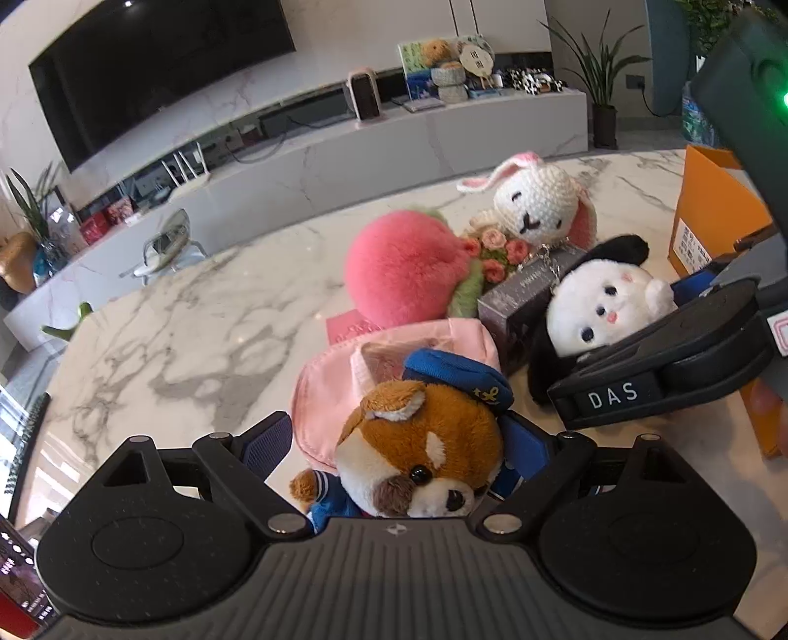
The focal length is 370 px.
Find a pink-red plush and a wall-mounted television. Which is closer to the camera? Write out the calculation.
Pink-red plush: pixel (406, 265), depth ≈ 22.7 cm
Wall-mounted television: pixel (129, 80), depth ≈ 96.0 cm
Depths: 22.7 < 96.0
Answer: pink-red plush
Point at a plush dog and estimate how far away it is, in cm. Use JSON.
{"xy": [419, 450], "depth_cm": 11.8}
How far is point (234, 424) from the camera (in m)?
0.258
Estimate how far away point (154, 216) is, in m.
1.274
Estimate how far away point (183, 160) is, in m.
1.321
